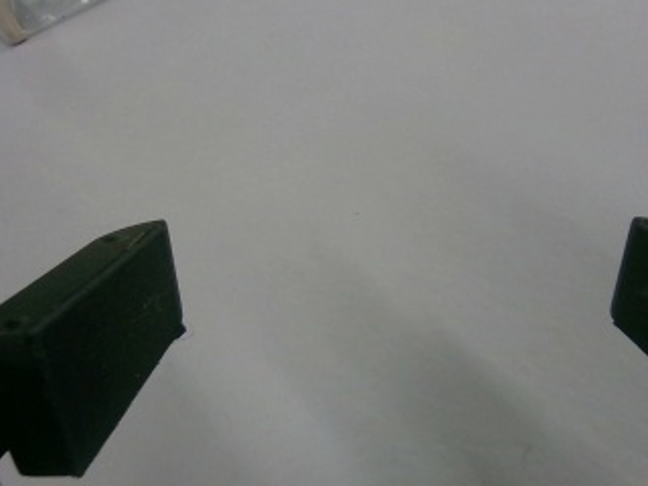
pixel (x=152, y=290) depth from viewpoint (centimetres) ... 8
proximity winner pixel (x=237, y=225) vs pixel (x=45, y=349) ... pixel (x=45, y=349)
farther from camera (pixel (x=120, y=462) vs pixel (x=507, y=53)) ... pixel (x=507, y=53)
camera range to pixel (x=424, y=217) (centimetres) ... 17
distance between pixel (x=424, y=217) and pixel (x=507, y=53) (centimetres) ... 11
